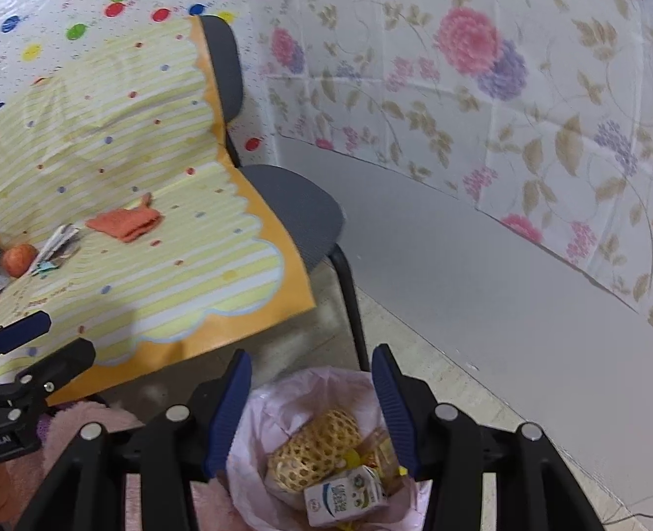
From the viewpoint of this photo, the bin at <262, 506> is 30.0 cm away.
Of the woven basket at <316, 450> and the surface at <349, 397>, the one farther from the camera is the surface at <349, 397>.
Subtracting the depth of the surface at <215, 492> from that of the surface at <409, 66> gives 15.4 cm.
The surface at <545, 204> appears at a camera distance of 34.6 cm.
Ranking the surface at <325, 511> and the surface at <484, 128> by depth, the farther comes out as the surface at <484, 128>.
